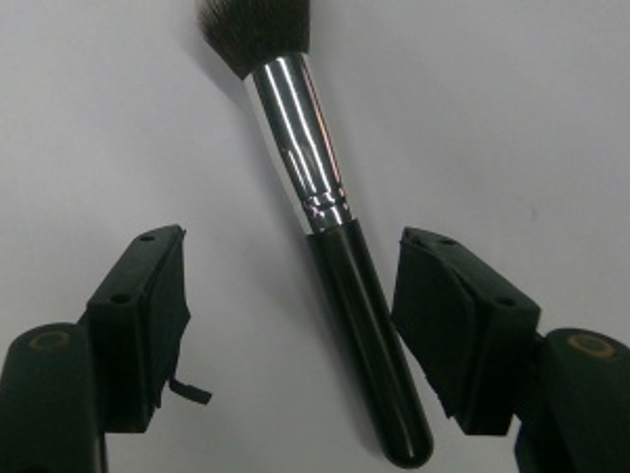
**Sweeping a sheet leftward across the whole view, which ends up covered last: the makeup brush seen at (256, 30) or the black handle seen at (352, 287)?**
The makeup brush.

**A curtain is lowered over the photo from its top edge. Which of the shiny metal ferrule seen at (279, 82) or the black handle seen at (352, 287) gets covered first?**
The shiny metal ferrule.

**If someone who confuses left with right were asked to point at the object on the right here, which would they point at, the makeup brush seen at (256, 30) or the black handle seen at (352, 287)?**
The makeup brush.

